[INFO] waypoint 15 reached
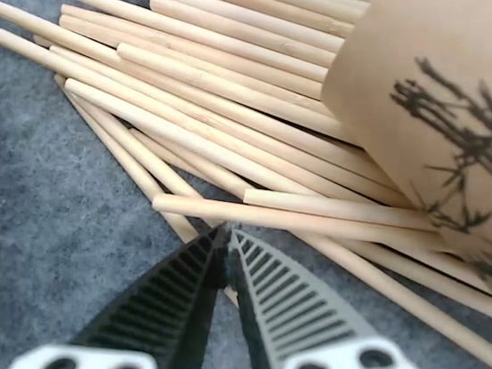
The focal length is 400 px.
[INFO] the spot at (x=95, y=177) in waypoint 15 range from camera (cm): 14
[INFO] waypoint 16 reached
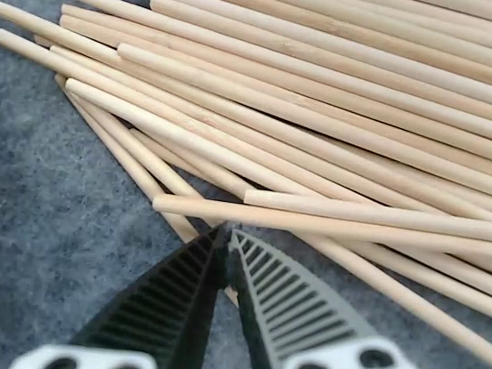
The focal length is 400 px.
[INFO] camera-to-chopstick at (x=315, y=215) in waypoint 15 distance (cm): 12
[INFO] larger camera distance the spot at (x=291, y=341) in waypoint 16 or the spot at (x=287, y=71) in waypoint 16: spot at (x=287, y=71) in waypoint 16
